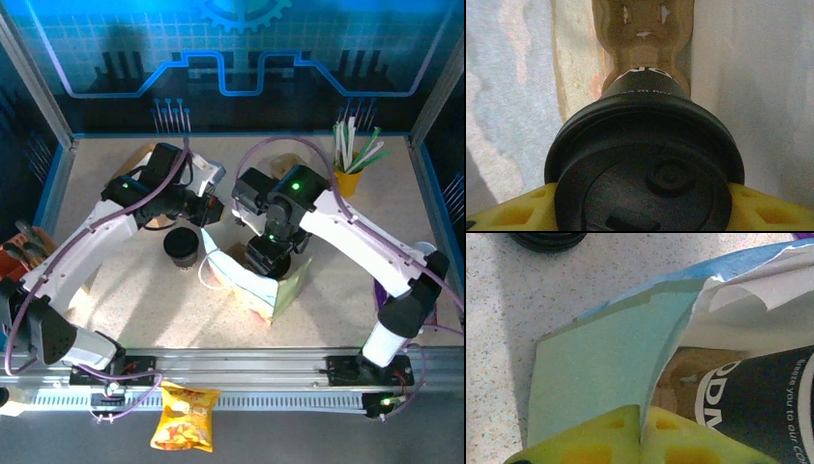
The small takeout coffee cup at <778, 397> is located 0.119 m from the end effector's fingertips.
